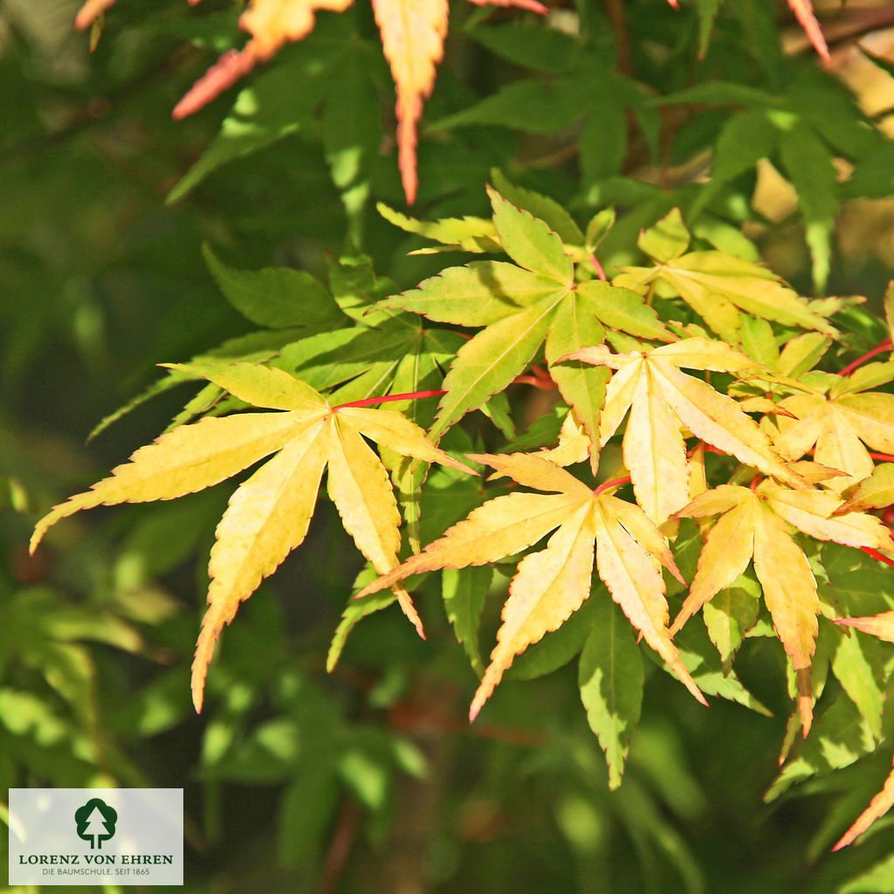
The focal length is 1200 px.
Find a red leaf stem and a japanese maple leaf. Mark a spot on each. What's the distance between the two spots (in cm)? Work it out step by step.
Red leaf stem: pixel (392, 398), depth ≈ 20.3 cm
Japanese maple leaf: pixel (271, 488), depth ≈ 19.2 cm
Offset in the image plane ≈ 2.4 cm
Depth offset = 20.3 - 19.2 = 1.1 cm
Straight-line distance = √(offset in the image plane² + depth offset²) = √(2.4² + 1.1²) = 2.6 cm
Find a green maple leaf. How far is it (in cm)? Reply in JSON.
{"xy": [525, 319], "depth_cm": 20.2}
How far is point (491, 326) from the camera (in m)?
0.199
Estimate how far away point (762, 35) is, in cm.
26.3
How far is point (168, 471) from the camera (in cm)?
19.1
